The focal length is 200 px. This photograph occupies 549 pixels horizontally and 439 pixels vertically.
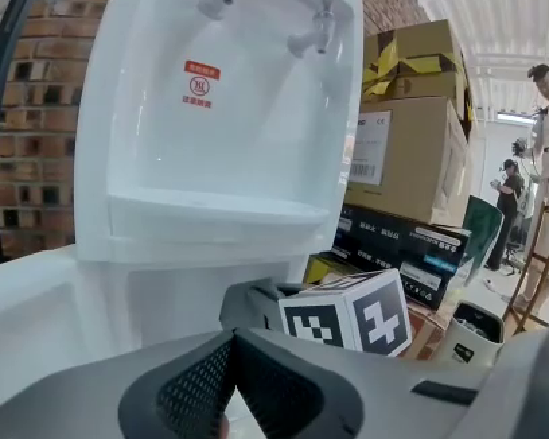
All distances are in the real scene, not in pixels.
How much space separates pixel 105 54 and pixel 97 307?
0.219m

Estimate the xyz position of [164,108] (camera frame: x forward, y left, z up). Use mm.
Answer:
(151, 95, 101)

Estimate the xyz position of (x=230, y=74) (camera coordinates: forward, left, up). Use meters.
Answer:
(0.180, 0.040, 0.150)

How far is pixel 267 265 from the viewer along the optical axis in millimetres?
291

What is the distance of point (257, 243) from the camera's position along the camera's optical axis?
0.682 ft

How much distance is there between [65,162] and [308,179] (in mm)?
524

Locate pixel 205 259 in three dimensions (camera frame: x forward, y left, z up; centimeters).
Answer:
(18.3, 6.5, -3.8)

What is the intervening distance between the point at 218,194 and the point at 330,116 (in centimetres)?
18.2

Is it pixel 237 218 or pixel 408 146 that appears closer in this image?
pixel 237 218

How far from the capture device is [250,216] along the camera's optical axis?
7.27 inches

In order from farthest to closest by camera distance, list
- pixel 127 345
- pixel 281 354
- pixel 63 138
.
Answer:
pixel 63 138 > pixel 127 345 > pixel 281 354

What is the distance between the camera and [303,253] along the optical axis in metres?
0.257

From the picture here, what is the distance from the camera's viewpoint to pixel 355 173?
0.463 metres

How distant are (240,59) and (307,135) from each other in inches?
4.81

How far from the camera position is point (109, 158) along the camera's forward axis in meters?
0.114

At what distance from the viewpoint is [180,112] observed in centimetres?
16.1

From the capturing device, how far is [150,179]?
0.518ft

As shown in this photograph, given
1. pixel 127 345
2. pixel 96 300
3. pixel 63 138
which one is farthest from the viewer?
pixel 63 138

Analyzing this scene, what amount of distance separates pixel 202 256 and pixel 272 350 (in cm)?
12.2

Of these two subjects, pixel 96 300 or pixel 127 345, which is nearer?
pixel 96 300

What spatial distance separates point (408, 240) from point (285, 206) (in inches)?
13.15

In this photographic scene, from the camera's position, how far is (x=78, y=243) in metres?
0.112
